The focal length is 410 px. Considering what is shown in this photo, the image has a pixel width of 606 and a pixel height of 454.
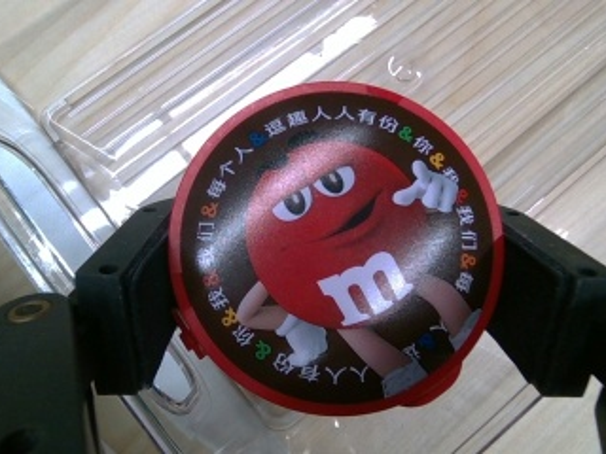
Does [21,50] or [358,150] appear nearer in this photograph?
[358,150]

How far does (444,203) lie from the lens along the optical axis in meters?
0.084

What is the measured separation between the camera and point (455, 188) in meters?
0.085

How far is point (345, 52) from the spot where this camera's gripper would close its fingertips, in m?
0.095

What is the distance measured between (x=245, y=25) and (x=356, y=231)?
0.126m

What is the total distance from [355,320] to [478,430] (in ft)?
0.354

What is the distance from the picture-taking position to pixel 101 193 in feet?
0.515

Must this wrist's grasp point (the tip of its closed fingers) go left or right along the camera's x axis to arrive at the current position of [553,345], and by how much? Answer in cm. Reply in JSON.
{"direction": "right", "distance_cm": 3.8}

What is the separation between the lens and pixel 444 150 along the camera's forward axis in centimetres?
8.5

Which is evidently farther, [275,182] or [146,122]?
[146,122]

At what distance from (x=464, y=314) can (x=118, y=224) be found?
12.8 centimetres

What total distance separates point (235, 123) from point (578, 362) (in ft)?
0.263

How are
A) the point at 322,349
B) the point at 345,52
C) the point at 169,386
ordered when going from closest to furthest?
the point at 322,349
the point at 169,386
the point at 345,52

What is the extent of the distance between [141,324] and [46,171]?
0.115 m

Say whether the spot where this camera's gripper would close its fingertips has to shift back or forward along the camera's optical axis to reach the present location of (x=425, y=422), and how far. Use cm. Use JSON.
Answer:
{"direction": "forward", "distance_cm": 4.0}

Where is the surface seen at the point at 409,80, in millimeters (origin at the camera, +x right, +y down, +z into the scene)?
(44, -61, 170)

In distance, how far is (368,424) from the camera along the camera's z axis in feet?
0.495

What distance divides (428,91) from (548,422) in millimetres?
137

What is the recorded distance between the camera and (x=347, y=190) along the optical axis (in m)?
0.083

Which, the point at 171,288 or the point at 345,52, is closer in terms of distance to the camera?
the point at 171,288

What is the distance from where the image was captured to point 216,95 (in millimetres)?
164

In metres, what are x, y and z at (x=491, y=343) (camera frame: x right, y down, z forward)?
(0.072, 0.045, 0.158)

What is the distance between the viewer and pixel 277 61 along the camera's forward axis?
0.168m

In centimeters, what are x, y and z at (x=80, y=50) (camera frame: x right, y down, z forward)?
(-9.1, -7.2, 16.5)

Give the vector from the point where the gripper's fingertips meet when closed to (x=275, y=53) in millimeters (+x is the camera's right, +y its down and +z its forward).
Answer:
(-20, -73, 57)

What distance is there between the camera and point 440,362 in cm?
7.9

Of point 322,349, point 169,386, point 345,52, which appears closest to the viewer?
point 322,349
